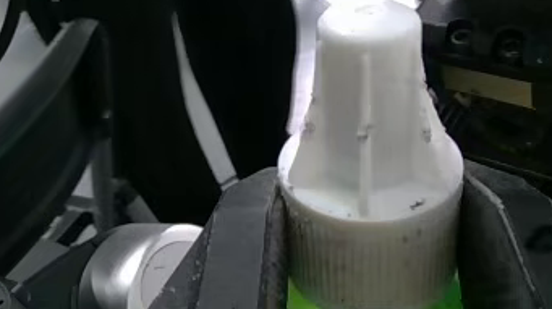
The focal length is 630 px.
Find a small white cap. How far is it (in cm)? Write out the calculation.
Position in the image: (371, 173)
Opposite edges: (278, 173), (458, 151)
Apparent size = sqrt((458 - 278)**2 + (173 - 151)**2) = 181 px
Actual size ~ 2.6 cm
Depth = focal length * actual size / apparent size = 630 * 2.6 / 181 = 9.0 cm
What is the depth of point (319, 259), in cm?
8.7
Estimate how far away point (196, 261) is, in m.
0.074
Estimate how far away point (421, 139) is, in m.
0.085
